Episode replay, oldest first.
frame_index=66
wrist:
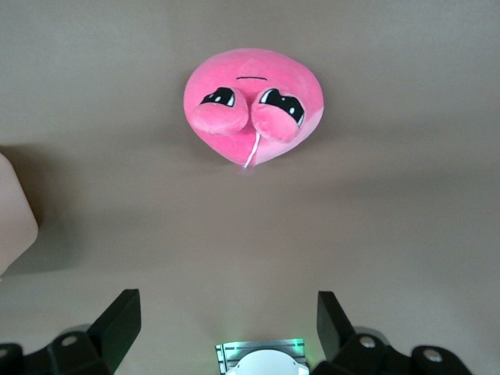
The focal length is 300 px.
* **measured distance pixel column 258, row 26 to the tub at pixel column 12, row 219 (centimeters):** 49
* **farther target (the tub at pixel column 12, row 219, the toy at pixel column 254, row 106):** tub
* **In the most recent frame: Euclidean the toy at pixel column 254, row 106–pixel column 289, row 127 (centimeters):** 4
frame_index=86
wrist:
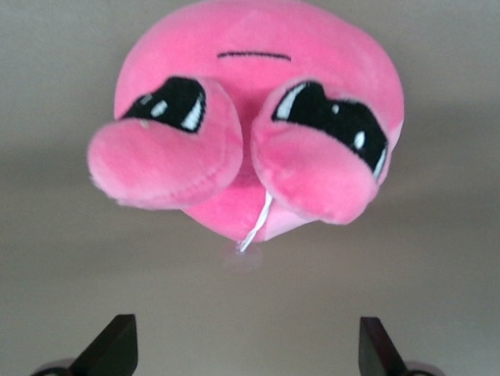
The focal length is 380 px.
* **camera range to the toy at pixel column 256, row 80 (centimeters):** 17
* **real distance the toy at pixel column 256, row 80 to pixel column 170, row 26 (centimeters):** 6
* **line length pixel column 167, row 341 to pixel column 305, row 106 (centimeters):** 33
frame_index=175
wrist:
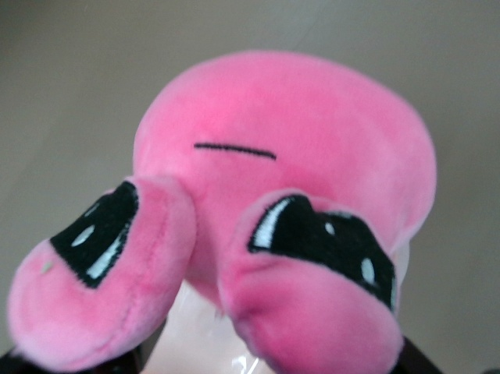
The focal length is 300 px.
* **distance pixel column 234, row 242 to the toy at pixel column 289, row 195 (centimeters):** 3
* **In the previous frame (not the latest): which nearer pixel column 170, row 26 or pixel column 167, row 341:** pixel column 170, row 26
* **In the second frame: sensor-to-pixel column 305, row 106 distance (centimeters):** 15
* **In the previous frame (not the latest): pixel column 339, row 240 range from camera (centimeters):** 35
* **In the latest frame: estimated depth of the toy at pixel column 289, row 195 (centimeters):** 12
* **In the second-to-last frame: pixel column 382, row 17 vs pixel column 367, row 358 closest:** pixel column 367, row 358
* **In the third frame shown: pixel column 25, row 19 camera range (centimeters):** 43
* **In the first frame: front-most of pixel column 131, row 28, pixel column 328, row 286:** pixel column 131, row 28
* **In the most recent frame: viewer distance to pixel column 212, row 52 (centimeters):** 42
